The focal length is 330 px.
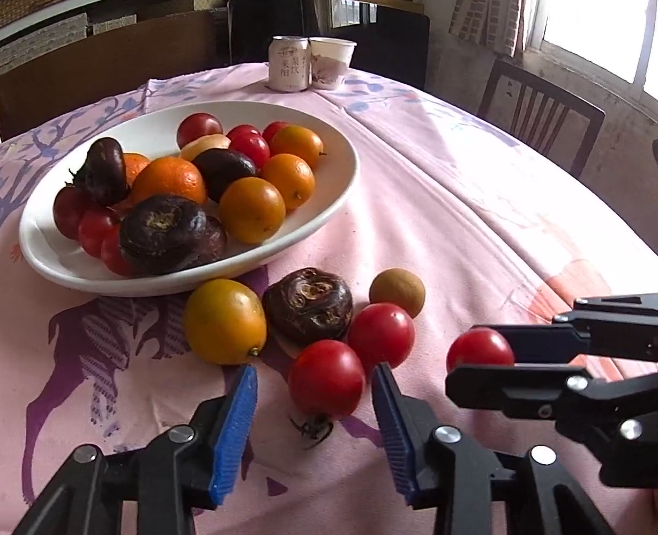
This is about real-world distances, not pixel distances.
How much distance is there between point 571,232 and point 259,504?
33.4cm

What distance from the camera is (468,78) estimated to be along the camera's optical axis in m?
1.296

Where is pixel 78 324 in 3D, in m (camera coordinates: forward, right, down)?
(0.143, -0.139, 0.029)

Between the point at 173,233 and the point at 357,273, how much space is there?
0.345 feet

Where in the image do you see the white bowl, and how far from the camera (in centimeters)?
(335, 205), 17.4 centimeters

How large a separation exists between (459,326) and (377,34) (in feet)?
4.730

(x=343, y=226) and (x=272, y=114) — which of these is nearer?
(x=343, y=226)

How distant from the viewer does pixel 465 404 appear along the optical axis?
10.8 cm

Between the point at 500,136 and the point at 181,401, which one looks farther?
the point at 500,136

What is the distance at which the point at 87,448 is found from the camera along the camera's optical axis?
0.059 metres

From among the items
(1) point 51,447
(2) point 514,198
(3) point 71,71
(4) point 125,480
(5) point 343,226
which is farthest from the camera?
(3) point 71,71

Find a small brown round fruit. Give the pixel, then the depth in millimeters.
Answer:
(397, 291), 160 millimeters

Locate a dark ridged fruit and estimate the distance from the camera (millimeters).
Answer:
[308, 303], 149 millimeters

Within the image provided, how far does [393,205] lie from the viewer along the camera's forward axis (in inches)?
9.85

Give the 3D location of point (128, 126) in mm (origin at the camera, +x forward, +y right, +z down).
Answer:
(263, -197, -145)

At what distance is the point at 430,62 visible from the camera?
1.415m

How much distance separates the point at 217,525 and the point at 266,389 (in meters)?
0.064

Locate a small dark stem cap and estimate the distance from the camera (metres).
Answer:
(313, 428), 0.123 metres

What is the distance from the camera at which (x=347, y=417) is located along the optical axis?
131 mm

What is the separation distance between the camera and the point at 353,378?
0.391 ft

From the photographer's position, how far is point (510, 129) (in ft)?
2.611

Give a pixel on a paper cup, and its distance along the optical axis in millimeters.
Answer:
[331, 63], 445 millimeters

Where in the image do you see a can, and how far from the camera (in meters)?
[289, 64], 0.428 meters
